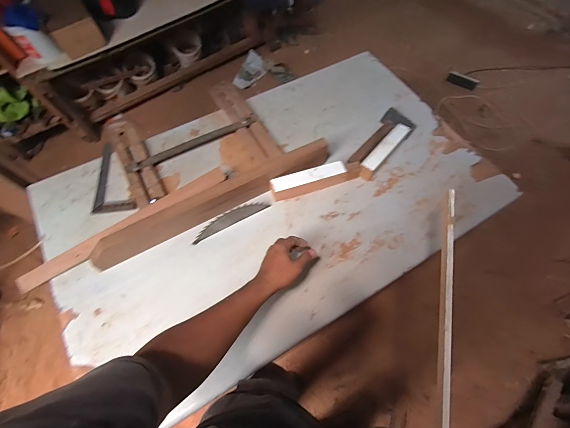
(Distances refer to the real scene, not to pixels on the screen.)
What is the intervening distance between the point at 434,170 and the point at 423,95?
1204 mm

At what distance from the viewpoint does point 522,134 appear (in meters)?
1.73

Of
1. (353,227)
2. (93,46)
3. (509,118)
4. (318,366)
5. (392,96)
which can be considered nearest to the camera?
(353,227)

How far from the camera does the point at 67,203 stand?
80.8cm

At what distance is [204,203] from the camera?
739mm

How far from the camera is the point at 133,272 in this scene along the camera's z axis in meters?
0.72

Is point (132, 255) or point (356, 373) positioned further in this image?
point (356, 373)

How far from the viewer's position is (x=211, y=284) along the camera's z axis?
738mm

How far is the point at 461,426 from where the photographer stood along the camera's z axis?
57.24 inches

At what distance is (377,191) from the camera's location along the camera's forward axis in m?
0.86

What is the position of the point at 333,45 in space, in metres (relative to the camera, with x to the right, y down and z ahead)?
(0.344, -1.202, 2.154)

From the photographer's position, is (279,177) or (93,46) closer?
(279,177)

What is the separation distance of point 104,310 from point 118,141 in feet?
1.60

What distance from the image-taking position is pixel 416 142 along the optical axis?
94.4cm

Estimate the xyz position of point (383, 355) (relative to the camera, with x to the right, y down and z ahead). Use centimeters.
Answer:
(43.6, 63.0, 134.1)

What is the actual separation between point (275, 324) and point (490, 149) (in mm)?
1694

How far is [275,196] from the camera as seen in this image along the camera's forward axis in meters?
0.82

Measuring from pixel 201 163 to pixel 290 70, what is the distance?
4.896 ft

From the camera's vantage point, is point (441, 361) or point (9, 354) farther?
point (9, 354)

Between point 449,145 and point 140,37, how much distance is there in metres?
1.72

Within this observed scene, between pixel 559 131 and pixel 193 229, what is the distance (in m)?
2.08

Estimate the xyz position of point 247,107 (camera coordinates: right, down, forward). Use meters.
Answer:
(-0.124, -0.353, 0.995)

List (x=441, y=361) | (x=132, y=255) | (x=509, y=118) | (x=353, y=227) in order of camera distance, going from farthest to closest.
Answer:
1. (x=509, y=118)
2. (x=353, y=227)
3. (x=132, y=255)
4. (x=441, y=361)
